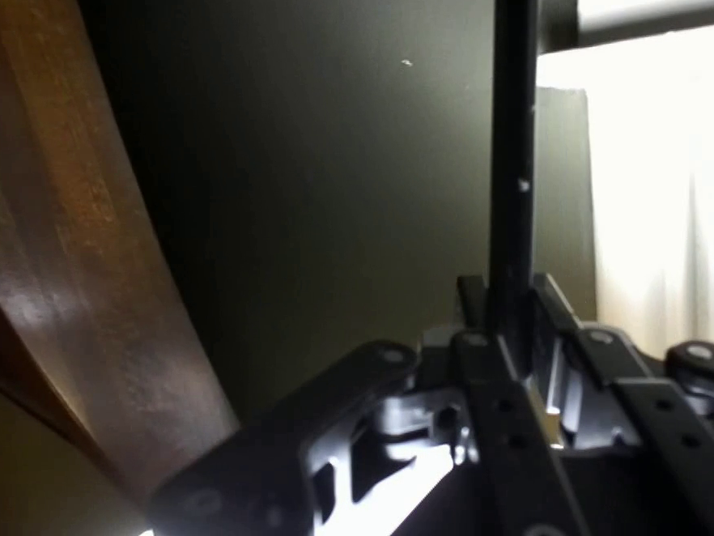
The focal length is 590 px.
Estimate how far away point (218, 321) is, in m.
0.808
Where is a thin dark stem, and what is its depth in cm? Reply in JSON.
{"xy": [515, 139], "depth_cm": 14.5}
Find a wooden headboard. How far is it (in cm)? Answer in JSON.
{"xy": [76, 220], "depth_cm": 34.2}
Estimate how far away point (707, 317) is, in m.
0.411
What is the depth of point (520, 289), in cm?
14.8
